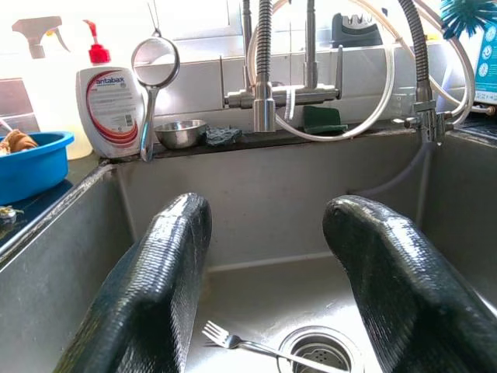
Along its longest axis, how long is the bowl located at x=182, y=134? My estimate is 0.076 metres.
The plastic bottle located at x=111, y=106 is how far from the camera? I'd say 0.451 metres.
